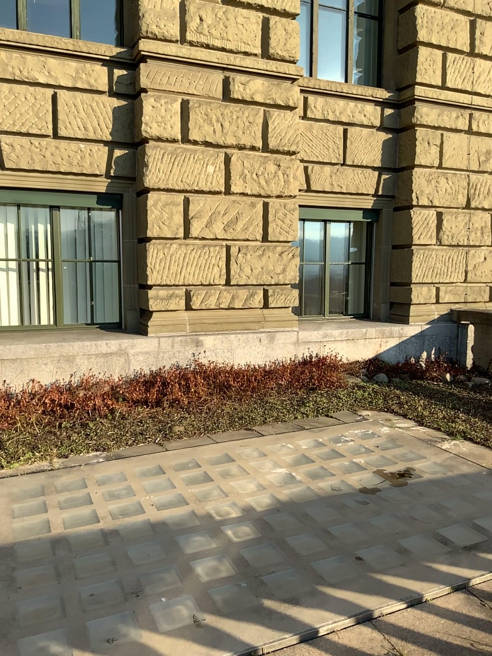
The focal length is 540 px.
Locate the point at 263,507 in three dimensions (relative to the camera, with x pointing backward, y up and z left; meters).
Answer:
(-3.01, -1.03, -0.10)

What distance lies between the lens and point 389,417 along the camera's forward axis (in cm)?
475

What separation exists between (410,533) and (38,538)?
6.14ft

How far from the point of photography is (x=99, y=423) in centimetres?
456

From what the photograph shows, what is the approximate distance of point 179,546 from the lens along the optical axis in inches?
103

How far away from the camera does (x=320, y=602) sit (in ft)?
7.17

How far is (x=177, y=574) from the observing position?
239 cm

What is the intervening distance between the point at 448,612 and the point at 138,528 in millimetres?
1515

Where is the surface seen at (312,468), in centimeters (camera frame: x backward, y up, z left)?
(-355, -97, -44)

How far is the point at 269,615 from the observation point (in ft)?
6.93

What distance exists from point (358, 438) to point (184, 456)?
4.40 ft

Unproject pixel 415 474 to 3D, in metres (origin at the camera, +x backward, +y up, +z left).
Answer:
(-3.47, -0.98, -1.09)

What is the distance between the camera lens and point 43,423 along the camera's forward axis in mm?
4445

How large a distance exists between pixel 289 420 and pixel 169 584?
8.30 ft

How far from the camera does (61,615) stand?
2129 millimetres

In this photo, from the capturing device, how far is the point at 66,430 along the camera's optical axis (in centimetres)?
435

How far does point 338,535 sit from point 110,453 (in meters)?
1.93
